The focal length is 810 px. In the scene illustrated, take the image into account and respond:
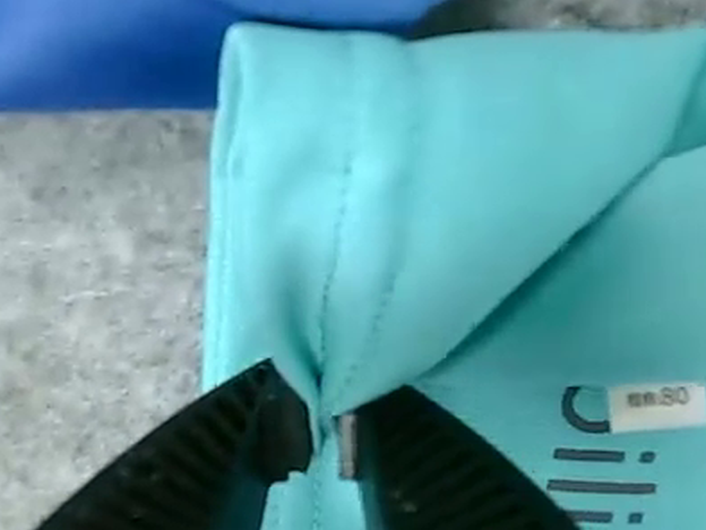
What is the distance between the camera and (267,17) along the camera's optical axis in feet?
0.28

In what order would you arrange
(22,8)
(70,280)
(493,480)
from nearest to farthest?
(22,8), (493,480), (70,280)

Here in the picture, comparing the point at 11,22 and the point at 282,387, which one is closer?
the point at 11,22

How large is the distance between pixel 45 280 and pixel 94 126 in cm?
2.6

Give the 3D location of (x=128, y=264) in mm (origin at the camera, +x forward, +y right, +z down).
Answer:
(124, -34, 0)

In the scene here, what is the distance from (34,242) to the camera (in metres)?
0.12

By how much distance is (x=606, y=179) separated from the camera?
10.9 cm

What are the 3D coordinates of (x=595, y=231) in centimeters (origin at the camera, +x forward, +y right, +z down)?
(11.7, 3.5, -0.5)

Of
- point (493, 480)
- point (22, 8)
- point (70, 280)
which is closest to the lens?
point (22, 8)

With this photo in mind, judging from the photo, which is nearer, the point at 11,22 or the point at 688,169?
the point at 11,22

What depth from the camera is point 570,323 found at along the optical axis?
12.3cm

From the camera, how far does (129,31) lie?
82 mm

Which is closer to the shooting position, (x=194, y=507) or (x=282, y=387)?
(x=194, y=507)

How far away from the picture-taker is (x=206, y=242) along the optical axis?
12.3 cm

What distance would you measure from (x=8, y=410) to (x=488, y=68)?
9.2 cm

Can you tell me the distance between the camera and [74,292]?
125 mm

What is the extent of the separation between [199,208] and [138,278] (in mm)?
15

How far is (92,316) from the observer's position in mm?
127

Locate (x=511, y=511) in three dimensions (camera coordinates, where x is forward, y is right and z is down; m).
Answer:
(0.095, 0.018, 0.028)

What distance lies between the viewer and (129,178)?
11.9 cm

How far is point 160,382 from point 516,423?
0.188 ft

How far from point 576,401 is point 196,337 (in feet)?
0.20

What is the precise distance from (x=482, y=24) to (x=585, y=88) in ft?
0.06
